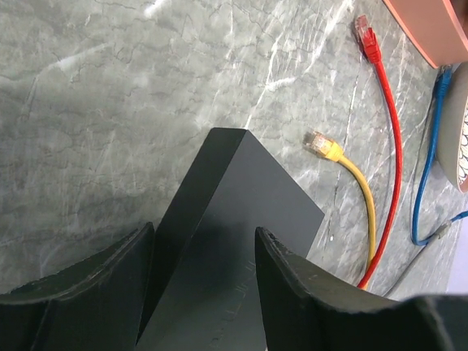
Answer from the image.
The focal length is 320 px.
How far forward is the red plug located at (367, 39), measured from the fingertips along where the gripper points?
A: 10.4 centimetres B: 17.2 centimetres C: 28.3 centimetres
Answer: B
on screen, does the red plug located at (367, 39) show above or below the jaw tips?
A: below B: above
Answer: B
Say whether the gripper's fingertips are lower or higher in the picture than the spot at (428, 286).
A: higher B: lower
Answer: A
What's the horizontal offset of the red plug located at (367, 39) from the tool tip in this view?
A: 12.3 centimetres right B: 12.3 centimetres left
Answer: A
